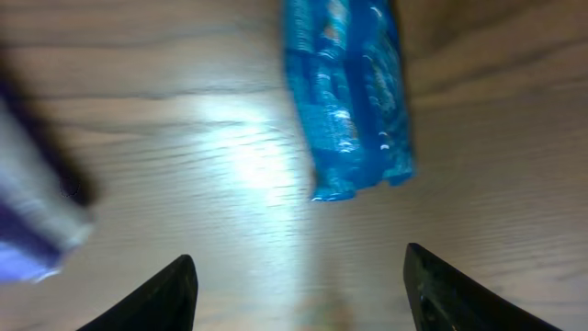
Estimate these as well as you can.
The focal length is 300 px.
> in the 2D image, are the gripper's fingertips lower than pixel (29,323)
no
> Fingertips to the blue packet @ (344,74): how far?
0.085 meters
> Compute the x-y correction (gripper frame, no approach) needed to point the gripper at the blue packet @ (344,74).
0.023 meters to the right and 0.053 meters up
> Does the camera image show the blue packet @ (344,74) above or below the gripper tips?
above
